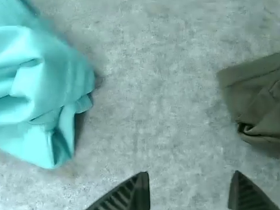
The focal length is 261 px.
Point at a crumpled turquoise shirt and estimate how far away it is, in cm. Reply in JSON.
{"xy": [29, 83], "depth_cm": 22.4}
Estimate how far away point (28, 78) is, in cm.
22.5
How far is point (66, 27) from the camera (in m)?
0.29
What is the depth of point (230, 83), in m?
0.27
